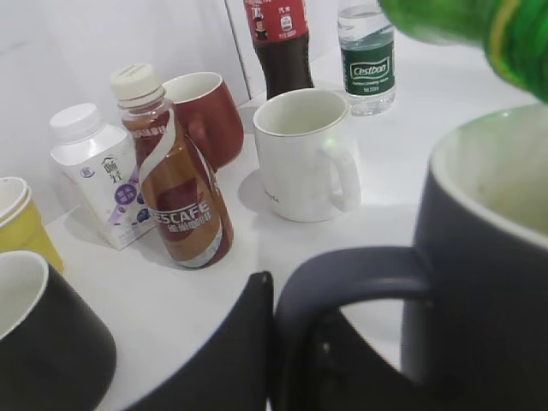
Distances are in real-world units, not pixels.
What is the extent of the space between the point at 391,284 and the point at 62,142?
1.083 feet

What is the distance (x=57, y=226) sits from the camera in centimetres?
43.9

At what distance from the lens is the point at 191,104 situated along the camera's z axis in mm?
420

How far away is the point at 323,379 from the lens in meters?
0.07

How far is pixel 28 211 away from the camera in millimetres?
335

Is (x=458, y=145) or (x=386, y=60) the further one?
(x=386, y=60)

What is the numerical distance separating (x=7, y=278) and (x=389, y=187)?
30.0cm

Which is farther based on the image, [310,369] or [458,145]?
[458,145]

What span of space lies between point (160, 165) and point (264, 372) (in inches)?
9.40

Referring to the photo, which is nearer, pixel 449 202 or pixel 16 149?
pixel 449 202

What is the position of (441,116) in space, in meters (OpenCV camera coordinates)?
(0.180, -0.080, 0.457)

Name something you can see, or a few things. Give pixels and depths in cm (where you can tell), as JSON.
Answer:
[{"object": "gray cup", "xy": [493, 265], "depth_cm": 7.1}, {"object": "white mug", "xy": [304, 154], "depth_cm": 32.4}, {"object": "water bottle", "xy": [368, 56]}, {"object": "cola bottle", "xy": [279, 44], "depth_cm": 42.4}, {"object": "milk carton", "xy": [98, 175], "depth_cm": 34.9}, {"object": "Nescafe bottle", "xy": [175, 184], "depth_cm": 30.2}]

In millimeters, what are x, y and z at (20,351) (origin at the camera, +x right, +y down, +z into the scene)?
(-133, 84, 222)

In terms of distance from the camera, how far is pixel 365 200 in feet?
1.22

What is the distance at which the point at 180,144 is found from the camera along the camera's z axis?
29.7 centimetres

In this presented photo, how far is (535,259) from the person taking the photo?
6.5 cm

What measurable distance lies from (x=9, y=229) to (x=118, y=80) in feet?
0.49

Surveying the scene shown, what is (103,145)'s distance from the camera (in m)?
0.35
